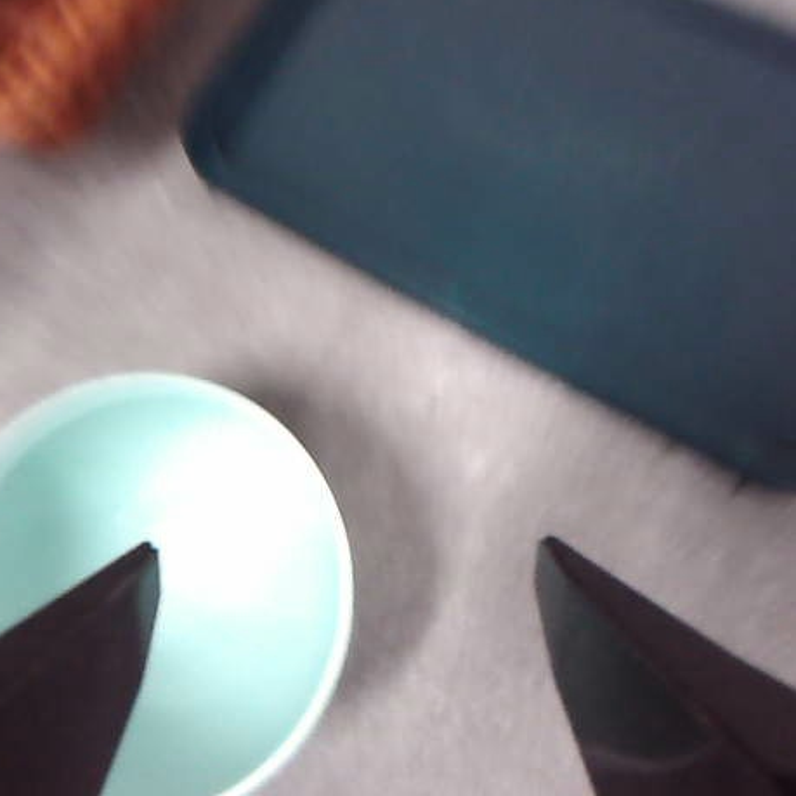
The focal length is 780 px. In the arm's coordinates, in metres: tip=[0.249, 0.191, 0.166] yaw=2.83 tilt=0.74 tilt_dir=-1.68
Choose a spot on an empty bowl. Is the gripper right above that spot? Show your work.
Empty bowl: pixel (221, 562)
Going straight down, the gripper lands at: (424, 617)
Error right in the picture ≈ -0.070 m
Error up in the picture ≈ 0.017 m
Picture right, in the arm's axes = (cos(yaw), sin(yaw)) = (cos(2.83), sin(2.83)) = (-0.952, 0.307)
Picture up, in the arm's axes = (-sin(yaw), cos(yaw)) = (-0.307, -0.952)
Move = error right * picture right + error up * picture up = -0.070 * (-0.952, 0.307) + 0.017 * (-0.307, -0.952) = (0.061, -0.038) m
New position = tip + move = (0.249, 0.191) + (0.061, -0.038) = (0.310, 0.153) m
Length of the move = sqrt(0.061^2 + (-0.038)^2) = 0.072 m
Lined up (within 0.02 m)? 0.072 >= 0.02, so no
